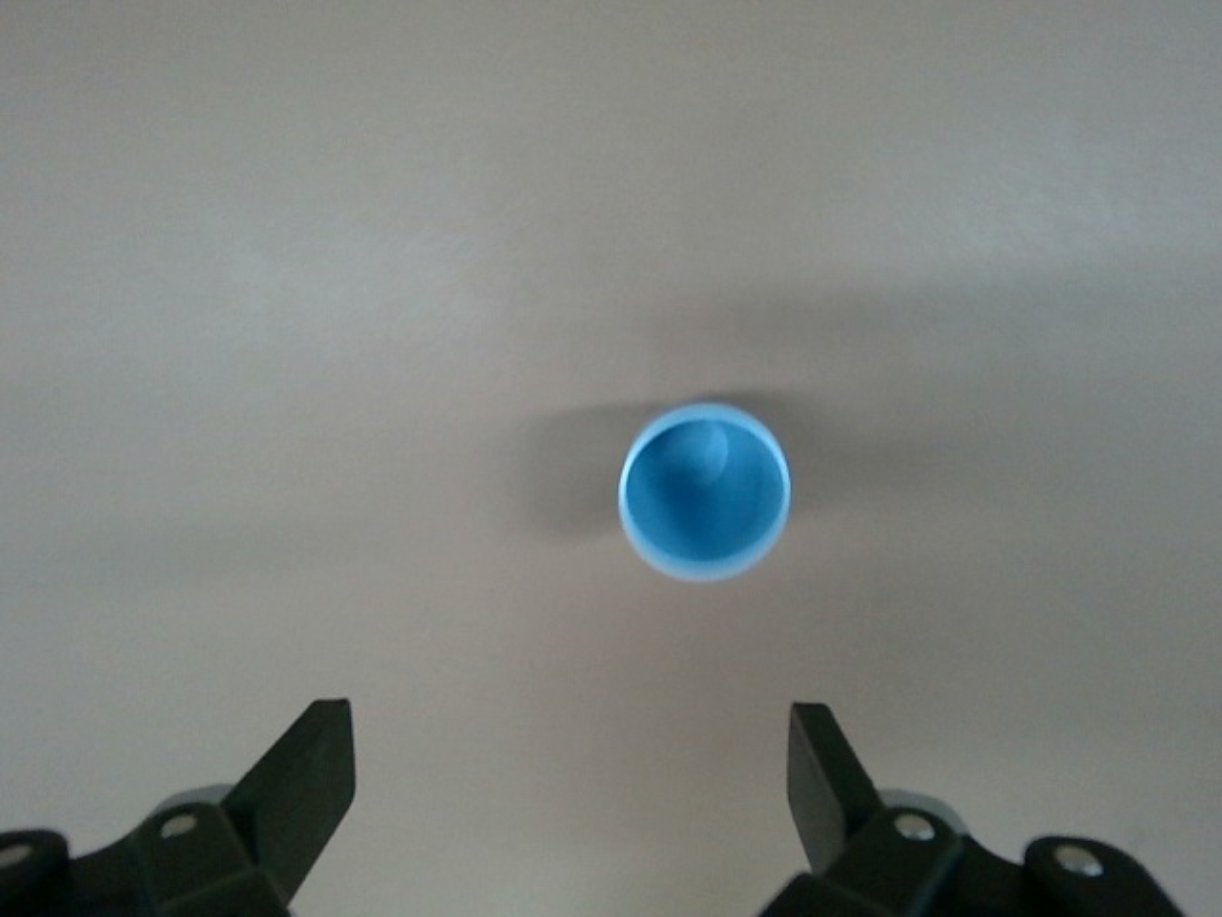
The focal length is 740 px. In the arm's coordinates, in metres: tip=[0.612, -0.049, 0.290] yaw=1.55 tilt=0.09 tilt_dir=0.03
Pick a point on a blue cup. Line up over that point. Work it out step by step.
Blue cup: pixel (707, 472)
Where the gripper would land: (597, 488)
Gap right in the image ≈ 0.065 m
Gap up in the image ≈ 0.009 m
Image right, in the arm's axes = (cos(yaw), sin(yaw)) = (cos(1.55), sin(1.55)) = (0.021, 1.000)
Image up, in the arm's axes = (-sin(yaw), cos(yaw)) = (-1.000, 0.021)
Move = gap right × image right + gap up × image up = 0.065 × (0.021, 1.000) + 0.009 × (-1.000, 0.021) = (-0.008, 0.065) m
Target = tip + move = (0.612, -0.049) + (-0.008, 0.065) = (0.604, 0.016) m
Length of the move = √((-0.008)² + 0.065²) = 0.065 m
Already lined up (within 0.02 m)? 0.065 ≥ 0.02, so no
